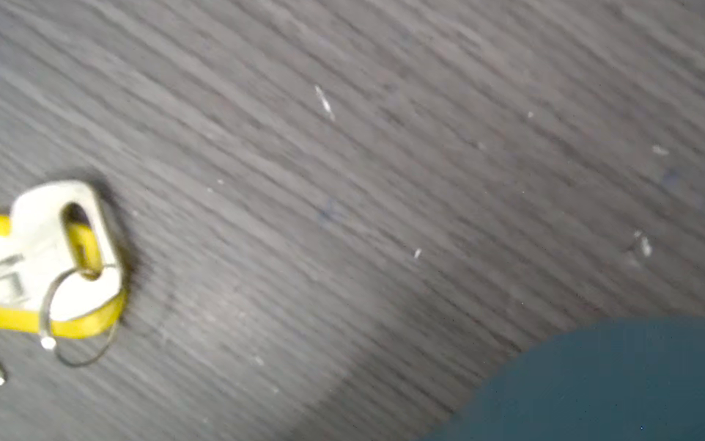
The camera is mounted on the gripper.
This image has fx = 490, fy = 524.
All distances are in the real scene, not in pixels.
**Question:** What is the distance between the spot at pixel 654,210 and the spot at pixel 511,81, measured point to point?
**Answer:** The real-world distance between the spot at pixel 654,210 and the spot at pixel 511,81 is approximately 0.031 m.

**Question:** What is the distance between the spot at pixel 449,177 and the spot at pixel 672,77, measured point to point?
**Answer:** The real-world distance between the spot at pixel 449,177 and the spot at pixel 672,77 is approximately 0.039 m.

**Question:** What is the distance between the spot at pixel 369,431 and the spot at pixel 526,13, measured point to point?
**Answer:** The real-world distance between the spot at pixel 369,431 and the spot at pixel 526,13 is approximately 0.076 m.

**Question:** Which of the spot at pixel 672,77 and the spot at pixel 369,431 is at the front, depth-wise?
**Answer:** Of the spot at pixel 672,77 and the spot at pixel 369,431, the lower depth value goes to the spot at pixel 672,77.

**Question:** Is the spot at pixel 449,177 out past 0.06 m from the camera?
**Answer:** Yes.

